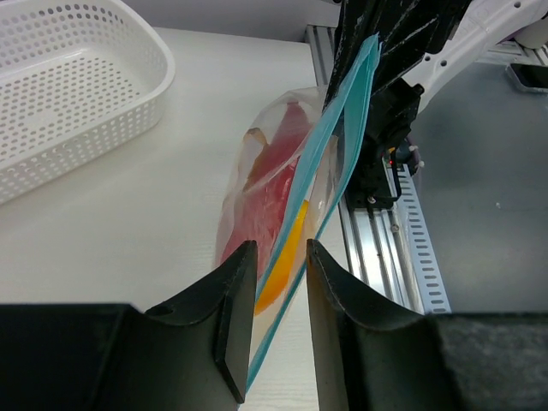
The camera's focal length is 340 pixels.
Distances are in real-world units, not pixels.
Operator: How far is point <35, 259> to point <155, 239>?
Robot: I'd say 13.1 cm.
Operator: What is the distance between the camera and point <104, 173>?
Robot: It's 43.9 cm away.
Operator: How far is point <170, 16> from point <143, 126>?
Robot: I'd say 28.9 cm.
